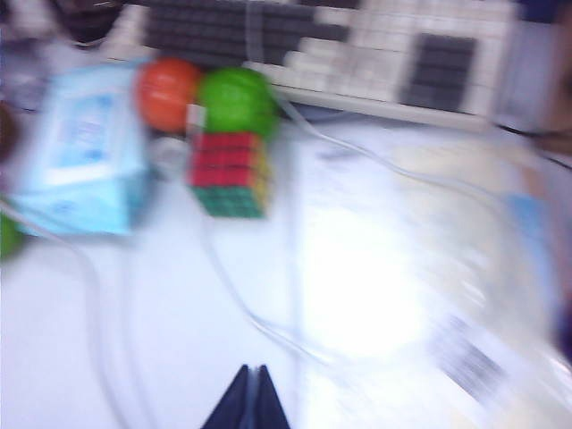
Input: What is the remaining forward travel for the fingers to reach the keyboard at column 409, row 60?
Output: Looks like 13.8 inches.
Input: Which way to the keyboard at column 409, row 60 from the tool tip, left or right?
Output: Hmm, right.
